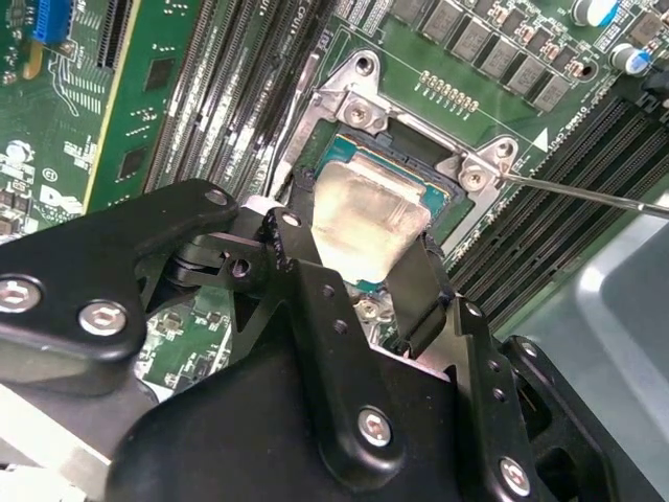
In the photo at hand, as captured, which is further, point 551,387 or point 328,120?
point 328,120

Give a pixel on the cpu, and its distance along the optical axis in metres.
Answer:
(366, 209), 0.143 metres

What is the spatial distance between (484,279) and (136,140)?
0.140 m

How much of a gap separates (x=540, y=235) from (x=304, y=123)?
0.101 m

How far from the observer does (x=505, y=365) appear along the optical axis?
0.097 m

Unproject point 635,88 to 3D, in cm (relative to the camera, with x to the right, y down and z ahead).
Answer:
(9.2, -4.9, 12.5)

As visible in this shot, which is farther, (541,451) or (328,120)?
(328,120)

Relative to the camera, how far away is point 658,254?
0.149 metres

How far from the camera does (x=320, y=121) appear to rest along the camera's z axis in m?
0.137

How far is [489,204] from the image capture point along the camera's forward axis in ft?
0.500

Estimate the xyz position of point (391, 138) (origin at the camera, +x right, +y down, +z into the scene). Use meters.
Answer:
(0.020, -0.037, 0.139)

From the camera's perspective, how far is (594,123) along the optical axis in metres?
0.135

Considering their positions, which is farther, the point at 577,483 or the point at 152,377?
the point at 152,377

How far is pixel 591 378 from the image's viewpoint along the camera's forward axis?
0.150 meters

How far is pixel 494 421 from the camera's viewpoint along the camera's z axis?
7.7cm

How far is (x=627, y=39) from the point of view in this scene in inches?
4.80

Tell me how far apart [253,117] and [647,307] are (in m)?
0.151

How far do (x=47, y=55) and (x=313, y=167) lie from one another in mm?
90

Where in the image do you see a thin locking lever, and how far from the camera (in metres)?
(585, 195), 0.111 metres
